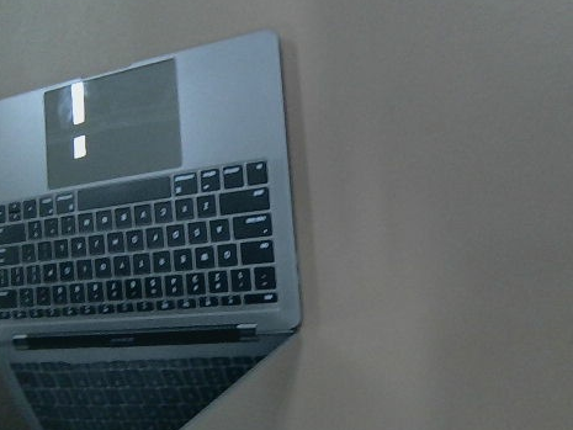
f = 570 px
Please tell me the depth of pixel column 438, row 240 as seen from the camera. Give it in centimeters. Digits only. 35.0
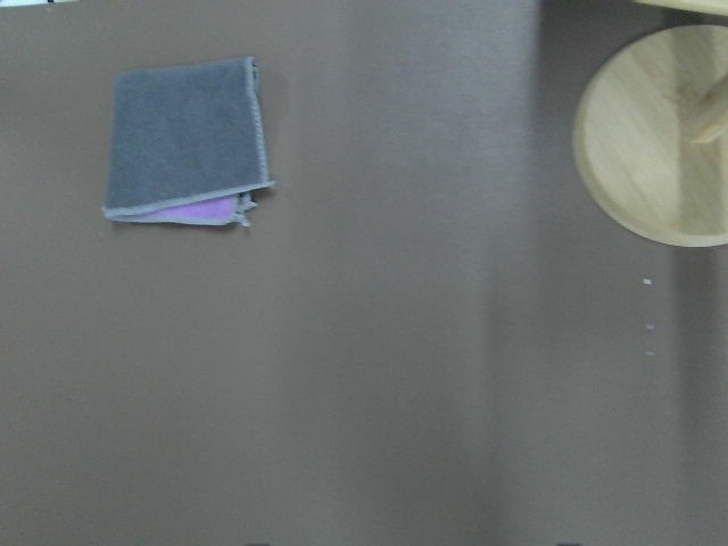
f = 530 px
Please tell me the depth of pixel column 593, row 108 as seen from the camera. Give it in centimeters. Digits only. 36.0
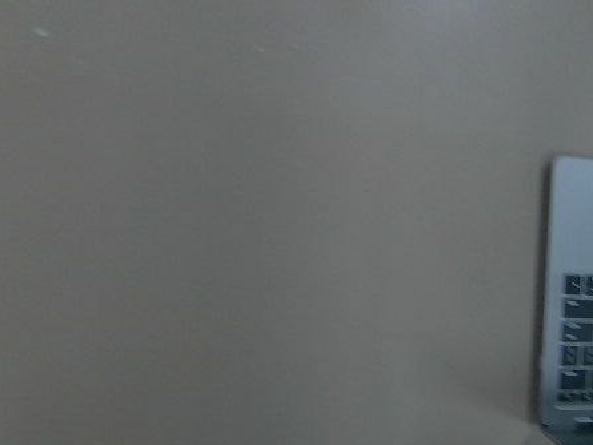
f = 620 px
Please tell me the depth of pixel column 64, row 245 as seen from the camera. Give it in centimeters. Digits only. 38.4
